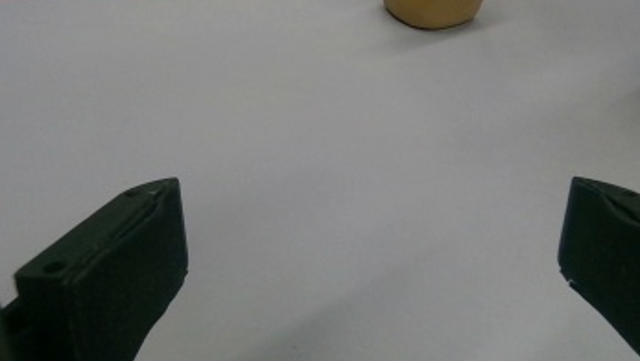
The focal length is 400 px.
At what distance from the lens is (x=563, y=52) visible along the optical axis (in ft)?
1.010

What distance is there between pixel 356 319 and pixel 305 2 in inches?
10.93

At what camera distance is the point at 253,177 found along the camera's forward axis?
7.62 inches

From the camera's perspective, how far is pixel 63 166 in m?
0.191

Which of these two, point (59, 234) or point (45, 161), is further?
point (45, 161)

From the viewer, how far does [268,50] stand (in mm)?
278

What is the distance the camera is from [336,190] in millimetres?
191

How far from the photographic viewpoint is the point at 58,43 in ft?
0.871

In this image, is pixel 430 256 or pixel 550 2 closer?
pixel 430 256

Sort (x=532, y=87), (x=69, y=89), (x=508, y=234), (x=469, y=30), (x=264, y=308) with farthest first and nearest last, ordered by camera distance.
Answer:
(x=469, y=30)
(x=532, y=87)
(x=69, y=89)
(x=508, y=234)
(x=264, y=308)

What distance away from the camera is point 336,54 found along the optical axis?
0.280 metres

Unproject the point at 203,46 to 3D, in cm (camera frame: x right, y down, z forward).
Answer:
(-8.0, -9.2, 27.4)

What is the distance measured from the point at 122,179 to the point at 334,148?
10.4 centimetres

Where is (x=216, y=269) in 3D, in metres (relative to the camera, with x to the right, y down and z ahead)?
(-0.040, 0.035, 0.158)

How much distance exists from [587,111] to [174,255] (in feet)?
0.888

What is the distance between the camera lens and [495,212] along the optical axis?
7.40 inches

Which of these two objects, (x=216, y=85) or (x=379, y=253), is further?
(x=216, y=85)

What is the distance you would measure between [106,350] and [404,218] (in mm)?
138

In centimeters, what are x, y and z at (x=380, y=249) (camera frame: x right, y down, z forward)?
(2.6, 2.9, 17.0)

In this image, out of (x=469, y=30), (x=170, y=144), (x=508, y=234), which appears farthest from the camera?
(x=469, y=30)

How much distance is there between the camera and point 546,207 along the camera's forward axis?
7.58 inches

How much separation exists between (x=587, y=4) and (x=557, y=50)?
12.6 cm

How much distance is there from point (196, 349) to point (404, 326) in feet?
0.241
